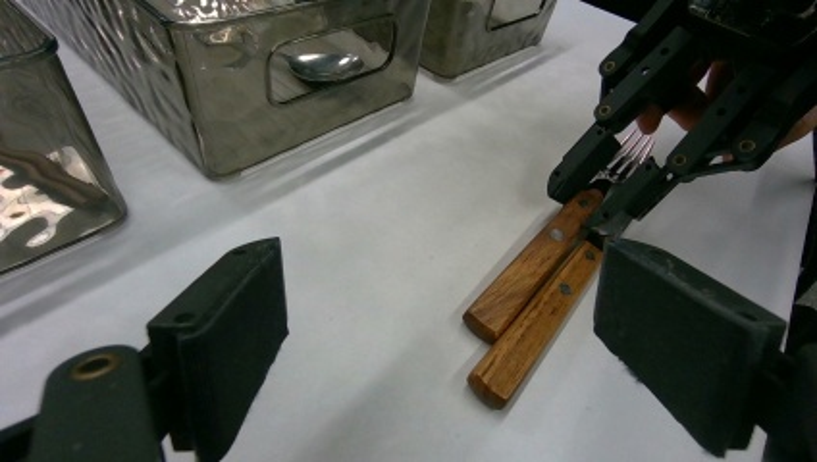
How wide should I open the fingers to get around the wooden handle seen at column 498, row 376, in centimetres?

1.4 cm.

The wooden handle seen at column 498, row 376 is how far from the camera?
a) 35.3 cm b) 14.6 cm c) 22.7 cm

b) 14.6 cm

